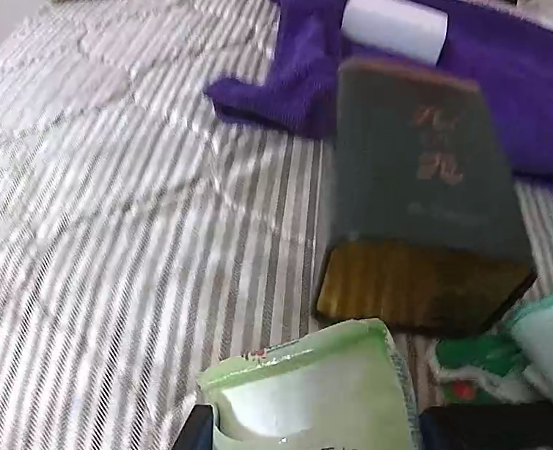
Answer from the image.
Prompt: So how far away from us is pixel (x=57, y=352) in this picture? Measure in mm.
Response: roughly 176 mm

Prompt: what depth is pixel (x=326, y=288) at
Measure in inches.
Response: roughly 6.7 in

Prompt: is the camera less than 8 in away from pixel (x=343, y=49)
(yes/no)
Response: no

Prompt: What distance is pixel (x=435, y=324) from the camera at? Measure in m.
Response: roughly 0.182 m

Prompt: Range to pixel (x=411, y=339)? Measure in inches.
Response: roughly 7.4 in

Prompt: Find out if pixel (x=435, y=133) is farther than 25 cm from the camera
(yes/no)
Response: no

